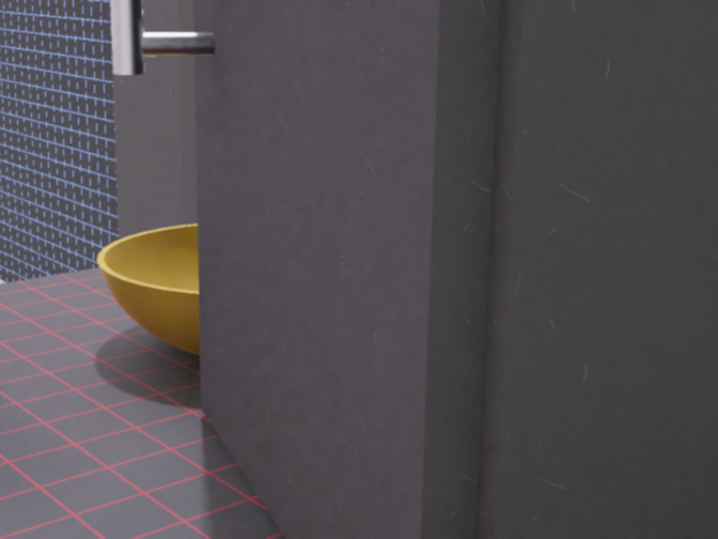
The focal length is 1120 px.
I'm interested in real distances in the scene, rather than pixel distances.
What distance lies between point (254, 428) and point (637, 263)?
0.178 m

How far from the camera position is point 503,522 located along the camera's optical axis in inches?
9.96

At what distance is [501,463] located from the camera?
249 millimetres

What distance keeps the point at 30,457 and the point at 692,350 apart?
26.5 cm

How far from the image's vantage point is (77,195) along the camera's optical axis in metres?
2.478

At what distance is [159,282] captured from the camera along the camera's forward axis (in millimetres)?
585

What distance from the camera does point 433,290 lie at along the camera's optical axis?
24.1 cm

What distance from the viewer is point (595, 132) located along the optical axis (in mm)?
236

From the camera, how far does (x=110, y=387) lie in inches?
19.49

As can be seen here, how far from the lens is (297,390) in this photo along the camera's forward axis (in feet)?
1.103

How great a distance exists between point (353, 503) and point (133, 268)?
305 millimetres

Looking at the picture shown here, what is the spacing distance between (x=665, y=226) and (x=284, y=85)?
12.6cm

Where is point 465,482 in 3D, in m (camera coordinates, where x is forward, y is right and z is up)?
(0.256, 0.024, -0.049)

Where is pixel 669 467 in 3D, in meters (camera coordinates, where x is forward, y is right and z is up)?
(0.267, 0.074, -0.047)

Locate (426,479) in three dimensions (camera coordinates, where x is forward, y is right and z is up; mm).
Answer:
(252, 15, -47)

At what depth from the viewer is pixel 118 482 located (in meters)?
0.404
